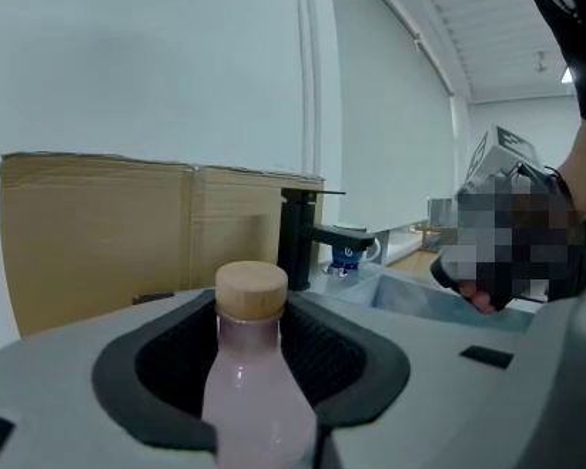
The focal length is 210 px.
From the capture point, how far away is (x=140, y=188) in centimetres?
26.3

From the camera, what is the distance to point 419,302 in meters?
0.428

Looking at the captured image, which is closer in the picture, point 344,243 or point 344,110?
point 344,243

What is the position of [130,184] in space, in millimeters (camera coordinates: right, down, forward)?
(-236, -65, 252)

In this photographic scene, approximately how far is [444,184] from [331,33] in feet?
8.432

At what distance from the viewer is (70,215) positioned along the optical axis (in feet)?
0.667

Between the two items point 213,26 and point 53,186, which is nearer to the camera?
point 53,186

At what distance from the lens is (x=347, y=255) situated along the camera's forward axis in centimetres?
48.5

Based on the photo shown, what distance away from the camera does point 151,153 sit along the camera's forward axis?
0.275 m

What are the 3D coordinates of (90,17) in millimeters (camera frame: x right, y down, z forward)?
(-314, -338, 134)

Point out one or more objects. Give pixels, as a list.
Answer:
- bottle [251,397]

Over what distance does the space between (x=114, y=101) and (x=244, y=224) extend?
309mm

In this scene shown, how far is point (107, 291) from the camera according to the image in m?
0.255

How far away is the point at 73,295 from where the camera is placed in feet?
0.727

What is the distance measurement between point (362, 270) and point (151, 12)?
683 mm

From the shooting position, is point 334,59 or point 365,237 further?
point 334,59

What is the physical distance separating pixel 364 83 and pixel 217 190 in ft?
3.548

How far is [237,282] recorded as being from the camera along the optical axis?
3.96 inches
